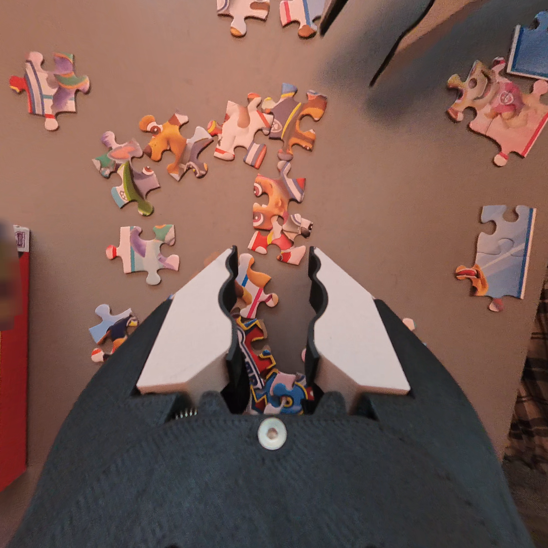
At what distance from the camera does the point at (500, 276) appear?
170 millimetres.
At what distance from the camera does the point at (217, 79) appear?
161 millimetres.
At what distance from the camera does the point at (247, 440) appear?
48 millimetres.
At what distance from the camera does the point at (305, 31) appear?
159 millimetres.
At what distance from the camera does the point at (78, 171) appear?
163 millimetres.
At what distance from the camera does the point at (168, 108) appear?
161 millimetres.
